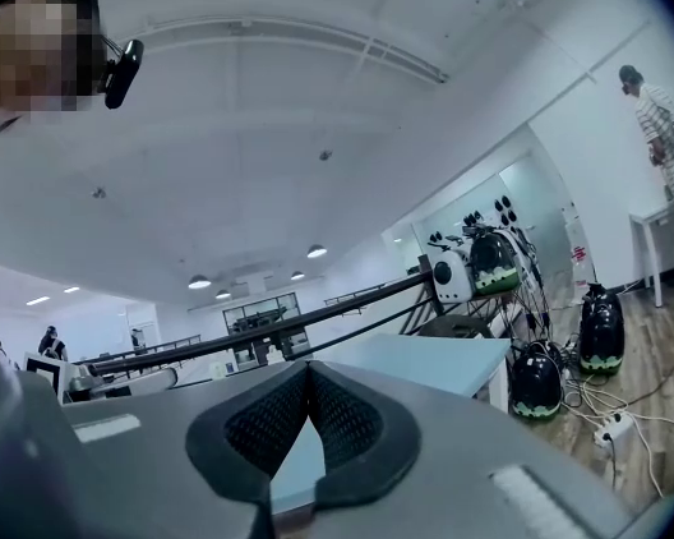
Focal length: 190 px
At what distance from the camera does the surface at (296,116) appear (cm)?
236.5 centimetres
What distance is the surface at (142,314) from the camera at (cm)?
396.3 centimetres
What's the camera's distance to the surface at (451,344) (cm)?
76.4 centimetres
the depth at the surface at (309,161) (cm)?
340.8 centimetres
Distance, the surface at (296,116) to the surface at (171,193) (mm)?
2571 millimetres
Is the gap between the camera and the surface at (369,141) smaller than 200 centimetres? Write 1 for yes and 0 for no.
0
